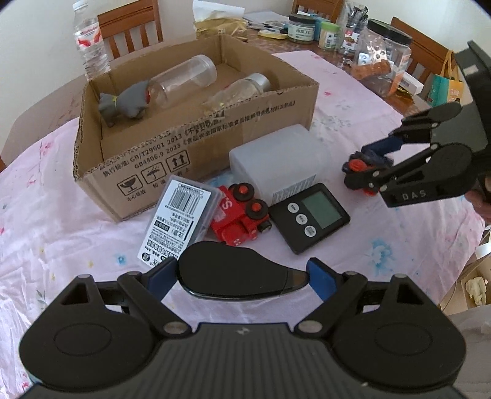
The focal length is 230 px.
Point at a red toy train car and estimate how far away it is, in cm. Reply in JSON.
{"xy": [239, 218], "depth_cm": 18.7}
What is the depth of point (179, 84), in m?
0.269
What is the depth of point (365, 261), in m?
0.190
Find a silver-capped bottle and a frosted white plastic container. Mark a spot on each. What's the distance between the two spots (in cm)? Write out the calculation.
Silver-capped bottle: at (242, 89), depth ≈ 23.4 cm
Frosted white plastic container: at (279, 163), depth ≈ 20.0 cm
Offset across the image ≈ 9.8 cm
Depth offset = 23.4 - 20.0 = 3.4 cm
Straight-line distance = √(offset across the image² + depth offset²) = √(9.8² + 3.4²) = 10.4 cm
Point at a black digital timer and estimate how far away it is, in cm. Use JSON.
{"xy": [310, 216], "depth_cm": 20.7}
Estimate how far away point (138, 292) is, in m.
0.078
